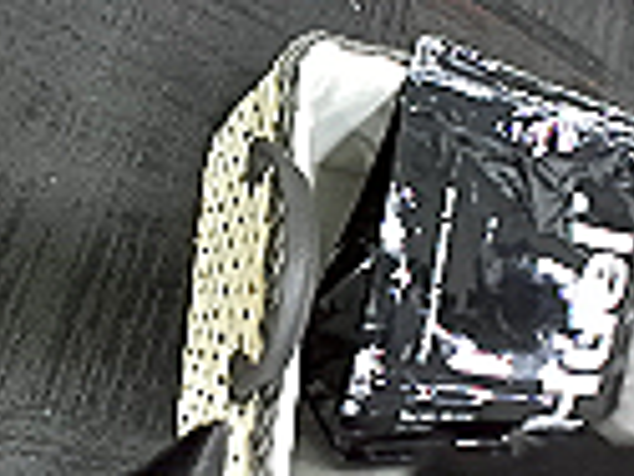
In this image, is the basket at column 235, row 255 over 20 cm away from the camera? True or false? True.
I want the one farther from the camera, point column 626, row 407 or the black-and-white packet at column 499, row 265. Point column 626, row 407.
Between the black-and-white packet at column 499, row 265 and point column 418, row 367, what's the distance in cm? 9.4 cm.
